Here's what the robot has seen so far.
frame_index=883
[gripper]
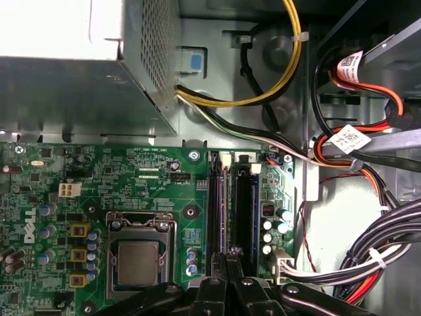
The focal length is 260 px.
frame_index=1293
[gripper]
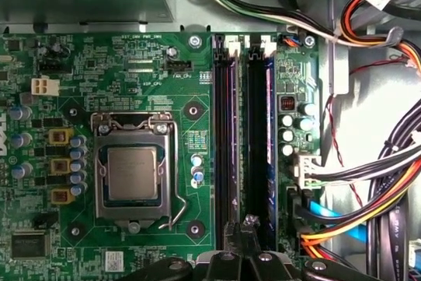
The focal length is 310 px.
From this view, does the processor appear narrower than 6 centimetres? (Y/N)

Y

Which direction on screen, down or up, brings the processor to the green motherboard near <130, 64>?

up

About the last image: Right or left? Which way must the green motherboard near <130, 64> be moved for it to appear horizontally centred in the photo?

right

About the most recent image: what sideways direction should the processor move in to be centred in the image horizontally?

right

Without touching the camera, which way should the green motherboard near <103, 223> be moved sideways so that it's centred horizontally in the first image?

right

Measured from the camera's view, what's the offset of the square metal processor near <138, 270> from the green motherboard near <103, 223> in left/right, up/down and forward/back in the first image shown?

2.7 centimetres to the right, 3.3 centimetres down, 0.5 centimetres back

